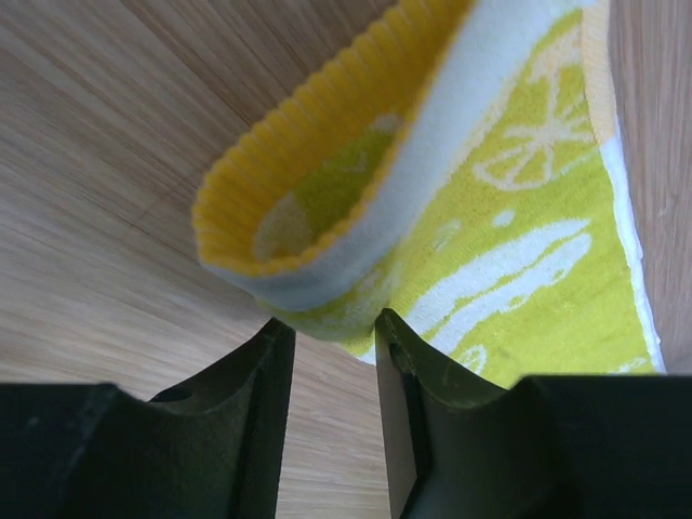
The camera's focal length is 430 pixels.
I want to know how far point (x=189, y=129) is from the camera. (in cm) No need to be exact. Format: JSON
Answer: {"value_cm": 9}
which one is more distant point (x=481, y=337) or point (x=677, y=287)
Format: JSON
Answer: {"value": "point (x=677, y=287)"}
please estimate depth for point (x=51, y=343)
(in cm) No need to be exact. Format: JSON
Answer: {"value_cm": 12}
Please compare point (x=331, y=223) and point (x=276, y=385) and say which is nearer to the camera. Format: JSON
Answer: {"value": "point (x=276, y=385)"}
